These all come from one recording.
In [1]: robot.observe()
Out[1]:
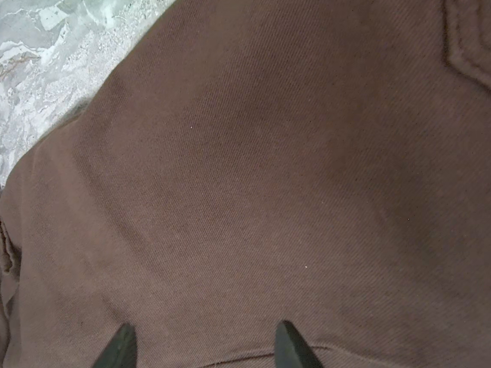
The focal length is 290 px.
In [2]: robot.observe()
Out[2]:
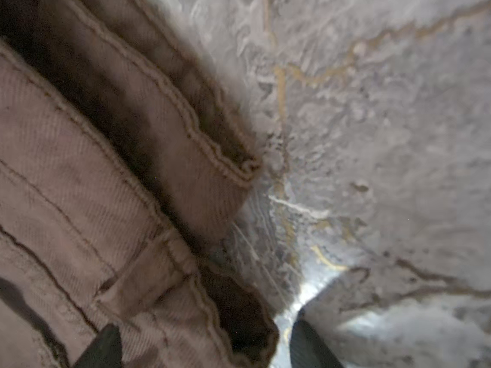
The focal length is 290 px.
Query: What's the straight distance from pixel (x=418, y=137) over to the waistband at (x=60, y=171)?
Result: Close to 9.4 cm.
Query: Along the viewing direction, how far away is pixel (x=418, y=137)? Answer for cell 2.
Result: About 6.8 cm from the camera.
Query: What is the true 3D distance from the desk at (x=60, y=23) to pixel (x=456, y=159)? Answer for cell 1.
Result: Somewhere around 30.0 cm.
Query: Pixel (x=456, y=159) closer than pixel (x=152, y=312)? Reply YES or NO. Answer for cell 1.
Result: YES
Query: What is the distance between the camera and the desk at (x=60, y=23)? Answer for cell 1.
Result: Its depth is about 23.7 cm.
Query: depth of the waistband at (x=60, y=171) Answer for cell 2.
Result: Depth: 8.1 cm.
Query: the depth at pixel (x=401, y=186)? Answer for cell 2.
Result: Close to 7.3 cm.
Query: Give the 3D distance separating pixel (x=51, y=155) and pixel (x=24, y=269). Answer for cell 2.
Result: About 5.0 cm apart.
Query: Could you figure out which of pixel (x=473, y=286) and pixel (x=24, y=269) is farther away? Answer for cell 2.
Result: I think pixel (x=24, y=269).
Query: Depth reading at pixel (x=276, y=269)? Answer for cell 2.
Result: Its depth is about 9.7 cm.
